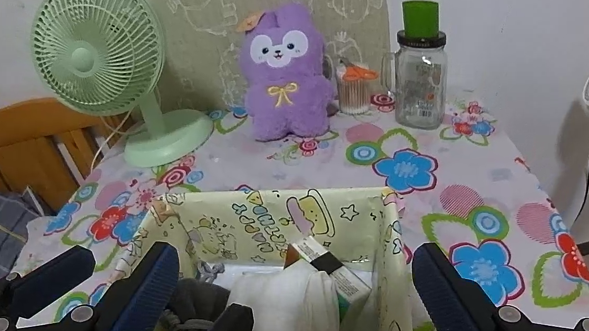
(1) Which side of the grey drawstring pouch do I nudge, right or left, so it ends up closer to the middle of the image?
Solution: left
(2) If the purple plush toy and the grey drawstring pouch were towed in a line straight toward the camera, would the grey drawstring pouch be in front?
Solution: yes
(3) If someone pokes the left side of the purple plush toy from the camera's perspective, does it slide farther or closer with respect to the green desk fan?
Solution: farther
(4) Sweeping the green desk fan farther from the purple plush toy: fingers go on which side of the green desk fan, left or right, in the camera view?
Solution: right
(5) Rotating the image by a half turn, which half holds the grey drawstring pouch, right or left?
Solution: right
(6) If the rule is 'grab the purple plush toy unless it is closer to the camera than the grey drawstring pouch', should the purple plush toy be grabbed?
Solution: yes
